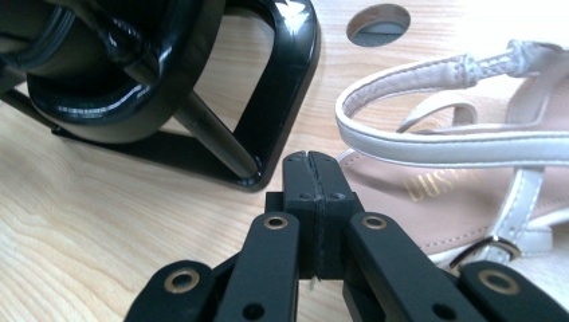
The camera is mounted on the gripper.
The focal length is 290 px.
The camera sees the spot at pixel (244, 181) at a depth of 19.6 centimetres.
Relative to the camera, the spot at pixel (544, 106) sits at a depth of 12.9 centimetres.
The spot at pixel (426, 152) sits 8.9 centimetres from the camera.
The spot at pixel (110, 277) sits 21.1 centimetres from the camera.
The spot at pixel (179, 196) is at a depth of 22.5 centimetres.
